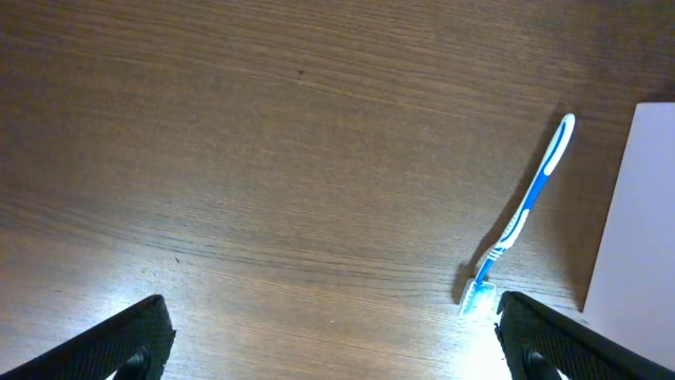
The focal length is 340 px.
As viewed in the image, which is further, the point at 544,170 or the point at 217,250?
the point at 217,250

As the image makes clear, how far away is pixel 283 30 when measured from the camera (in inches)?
10.50

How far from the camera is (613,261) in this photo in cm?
25.2

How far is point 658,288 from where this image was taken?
0.214m

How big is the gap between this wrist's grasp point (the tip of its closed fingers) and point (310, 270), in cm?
22.4

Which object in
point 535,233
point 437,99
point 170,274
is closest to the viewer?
point 437,99

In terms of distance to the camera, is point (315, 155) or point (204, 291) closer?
point (315, 155)

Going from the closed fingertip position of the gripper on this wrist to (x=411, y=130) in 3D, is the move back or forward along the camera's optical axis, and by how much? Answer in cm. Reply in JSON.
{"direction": "forward", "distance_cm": 18.4}

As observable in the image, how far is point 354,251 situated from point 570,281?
0.193 meters

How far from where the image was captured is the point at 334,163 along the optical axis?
0.289 meters

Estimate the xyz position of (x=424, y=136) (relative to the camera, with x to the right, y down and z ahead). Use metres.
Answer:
(0.070, -0.044, 0.280)

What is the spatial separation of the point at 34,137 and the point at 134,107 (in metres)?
0.099

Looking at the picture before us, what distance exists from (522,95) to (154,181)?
31.7cm

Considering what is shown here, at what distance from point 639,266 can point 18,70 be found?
50.0cm

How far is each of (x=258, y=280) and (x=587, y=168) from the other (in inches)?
11.81

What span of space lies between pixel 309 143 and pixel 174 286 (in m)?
0.191

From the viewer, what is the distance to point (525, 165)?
280mm

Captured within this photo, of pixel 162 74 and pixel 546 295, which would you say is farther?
pixel 546 295

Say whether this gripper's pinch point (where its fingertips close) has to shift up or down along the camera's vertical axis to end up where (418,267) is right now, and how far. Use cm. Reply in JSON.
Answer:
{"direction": "down", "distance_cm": 3.5}

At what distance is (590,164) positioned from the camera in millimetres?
277

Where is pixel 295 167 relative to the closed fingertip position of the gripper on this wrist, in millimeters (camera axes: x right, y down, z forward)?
(-36, -54, 197)

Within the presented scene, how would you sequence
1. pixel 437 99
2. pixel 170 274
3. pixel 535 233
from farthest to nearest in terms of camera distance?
pixel 170 274 > pixel 535 233 > pixel 437 99

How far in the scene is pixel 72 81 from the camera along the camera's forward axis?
0.285 meters

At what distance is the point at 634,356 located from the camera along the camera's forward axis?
6.1cm

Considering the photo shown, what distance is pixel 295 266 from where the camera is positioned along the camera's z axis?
1.030ft

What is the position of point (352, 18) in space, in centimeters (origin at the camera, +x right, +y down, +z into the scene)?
(1.1, -13.2, 26.2)

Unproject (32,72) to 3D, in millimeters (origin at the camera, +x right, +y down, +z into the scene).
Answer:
(-258, -100, 285)
